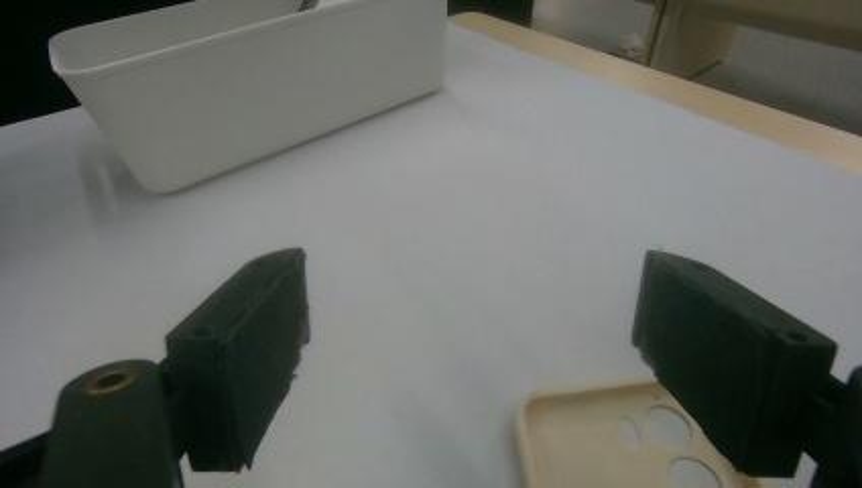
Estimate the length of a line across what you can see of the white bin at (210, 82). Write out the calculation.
Actual size: about 25.5 cm
Edge pixels: (93, 116), (444, 38)
Size in pixels = sqrt((444 - 93)^2 + (116 - 38)^2) = 360 px
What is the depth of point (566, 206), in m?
0.280
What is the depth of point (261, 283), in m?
0.079
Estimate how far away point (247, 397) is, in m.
0.068
